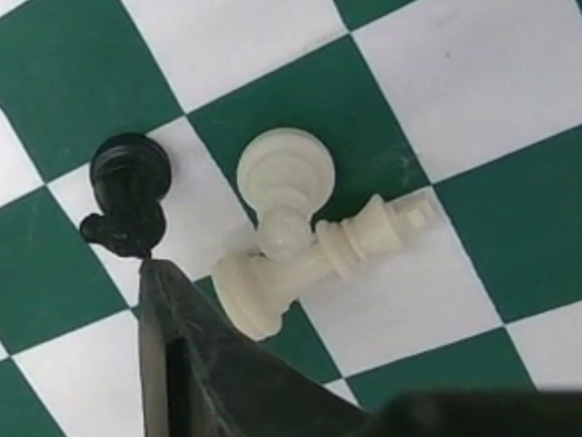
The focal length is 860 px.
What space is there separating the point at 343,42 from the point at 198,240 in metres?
0.055

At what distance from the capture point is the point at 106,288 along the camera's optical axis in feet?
0.661

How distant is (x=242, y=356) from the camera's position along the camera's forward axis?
97 mm

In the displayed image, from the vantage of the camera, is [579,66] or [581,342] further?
[581,342]

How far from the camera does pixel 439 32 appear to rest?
0.171m

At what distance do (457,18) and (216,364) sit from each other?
101 mm

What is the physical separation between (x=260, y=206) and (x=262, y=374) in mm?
90

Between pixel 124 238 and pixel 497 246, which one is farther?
pixel 497 246

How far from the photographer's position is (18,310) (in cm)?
20.6

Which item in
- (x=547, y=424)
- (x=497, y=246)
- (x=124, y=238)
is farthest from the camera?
(x=497, y=246)

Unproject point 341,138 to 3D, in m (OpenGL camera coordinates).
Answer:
(0.009, 0.017, -0.182)

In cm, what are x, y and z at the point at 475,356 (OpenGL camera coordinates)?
(3.9, -3.0, -20.5)

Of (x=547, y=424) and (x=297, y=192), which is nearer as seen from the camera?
(x=547, y=424)

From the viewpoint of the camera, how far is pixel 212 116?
0.180 metres

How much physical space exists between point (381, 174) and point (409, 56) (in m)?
0.025

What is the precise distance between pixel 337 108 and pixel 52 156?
6.3 cm

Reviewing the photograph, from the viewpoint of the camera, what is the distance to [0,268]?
0.201m

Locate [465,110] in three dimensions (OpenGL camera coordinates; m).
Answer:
(0.033, 0.021, -0.178)

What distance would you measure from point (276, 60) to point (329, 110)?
0.015 m

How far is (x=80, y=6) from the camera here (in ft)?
0.559

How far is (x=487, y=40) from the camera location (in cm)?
17.1

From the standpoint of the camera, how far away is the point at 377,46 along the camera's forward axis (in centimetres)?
17.2

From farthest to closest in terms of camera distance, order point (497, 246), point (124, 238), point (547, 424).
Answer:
point (497, 246)
point (124, 238)
point (547, 424)
